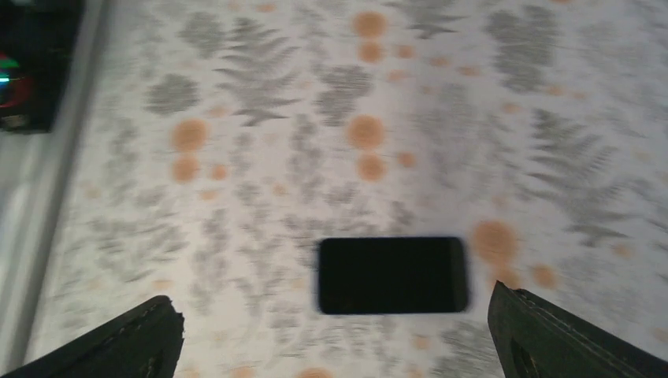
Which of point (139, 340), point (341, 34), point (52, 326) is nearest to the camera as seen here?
point (139, 340)

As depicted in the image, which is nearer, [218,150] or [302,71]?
[218,150]

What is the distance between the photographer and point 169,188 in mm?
359

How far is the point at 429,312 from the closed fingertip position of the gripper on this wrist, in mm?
243

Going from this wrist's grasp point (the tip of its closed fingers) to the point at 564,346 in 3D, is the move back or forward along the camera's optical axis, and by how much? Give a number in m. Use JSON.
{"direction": "back", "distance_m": 0.026}

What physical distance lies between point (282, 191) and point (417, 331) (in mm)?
190

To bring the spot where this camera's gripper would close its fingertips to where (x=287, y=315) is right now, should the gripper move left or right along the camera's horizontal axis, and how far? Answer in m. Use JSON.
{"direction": "left", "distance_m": 0.048}

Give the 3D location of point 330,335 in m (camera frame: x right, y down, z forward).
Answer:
(-0.005, 0.133, 0.313)

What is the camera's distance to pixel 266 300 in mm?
324

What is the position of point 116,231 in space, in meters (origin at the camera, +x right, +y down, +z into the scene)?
(-0.227, 0.041, 0.348)

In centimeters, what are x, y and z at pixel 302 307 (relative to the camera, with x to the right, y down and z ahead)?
(-3.2, 11.0, 32.0)

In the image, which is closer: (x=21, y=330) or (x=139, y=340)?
(x=139, y=340)

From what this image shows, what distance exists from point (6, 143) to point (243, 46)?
289 mm

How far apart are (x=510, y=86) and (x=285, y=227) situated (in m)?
0.30

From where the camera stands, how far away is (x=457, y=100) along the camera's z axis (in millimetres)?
379

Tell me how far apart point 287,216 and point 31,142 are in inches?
12.11

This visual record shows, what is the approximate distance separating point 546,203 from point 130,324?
1.227ft

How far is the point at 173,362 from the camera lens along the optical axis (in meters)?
0.09

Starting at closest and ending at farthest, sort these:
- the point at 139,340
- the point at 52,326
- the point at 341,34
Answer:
the point at 139,340 → the point at 52,326 → the point at 341,34

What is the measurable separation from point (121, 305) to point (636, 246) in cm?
50.5

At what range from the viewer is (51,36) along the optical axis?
38.9cm

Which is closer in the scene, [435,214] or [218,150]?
[435,214]

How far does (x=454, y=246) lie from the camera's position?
32.7 centimetres

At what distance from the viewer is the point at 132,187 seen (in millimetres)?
361

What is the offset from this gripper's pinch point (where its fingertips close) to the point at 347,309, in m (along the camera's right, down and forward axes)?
(0.009, 0.074, 0.215)

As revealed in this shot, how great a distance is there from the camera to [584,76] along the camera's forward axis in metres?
0.38

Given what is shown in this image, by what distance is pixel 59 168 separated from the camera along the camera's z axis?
0.37 meters
